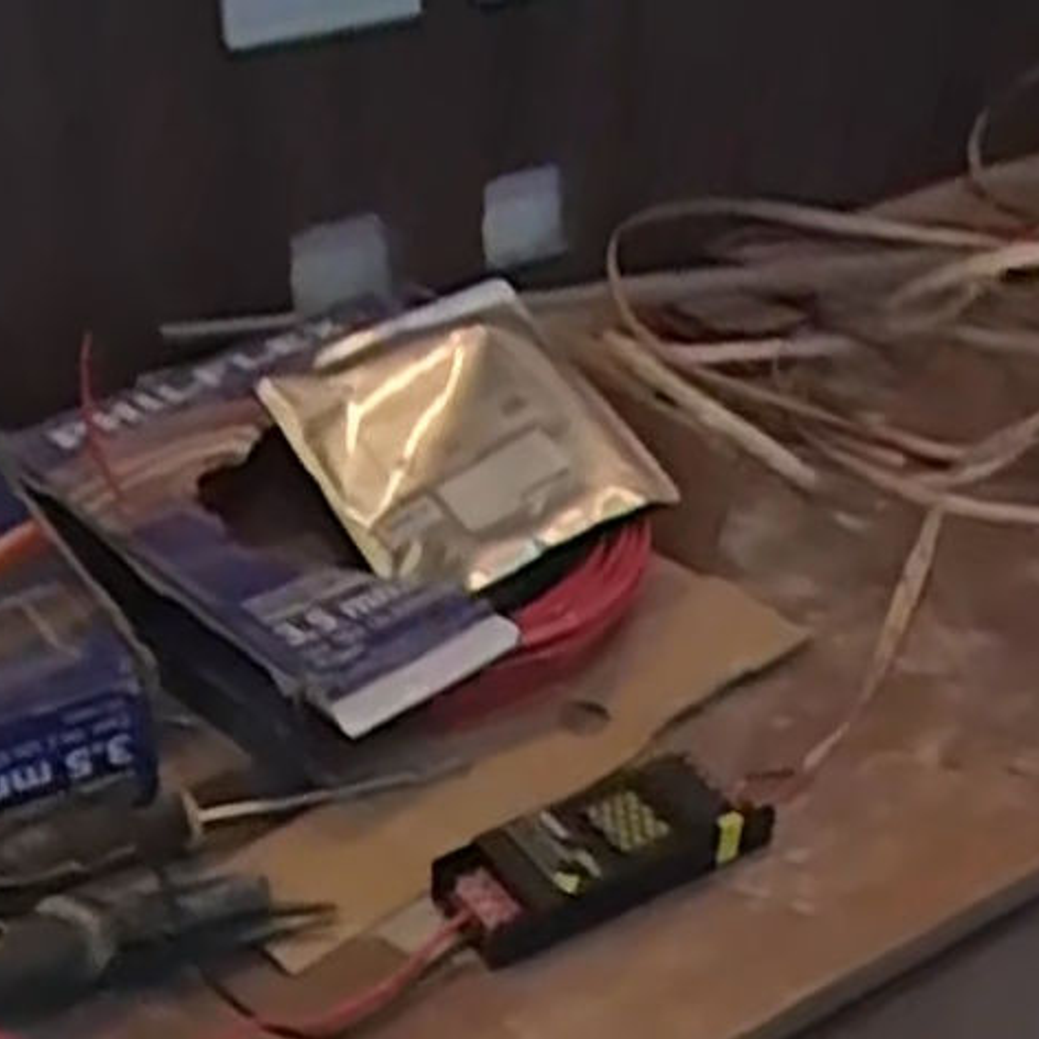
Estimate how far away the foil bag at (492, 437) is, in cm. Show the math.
Endpoints: (339, 524), (593, 387)
True size ≈ 14.6 cm
Size in the image = √((593 - 339)² + (524 - 387)²) = 289 px
Focal length ≈ 1770 px
Depth = focal length × true size / size in the image = 1770 × 14.6 / 289 = 89.4 cm
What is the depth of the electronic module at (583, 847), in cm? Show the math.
Endpoints: (469, 944), (769, 805)
True size ≈ 13.8 cm
Size in the image = √((769 - 469)² + (944 - 805)²) = 331 px
Depth = focal length × true size / size in the image = 1770 × 13.8 / 331 = 73.8 cm
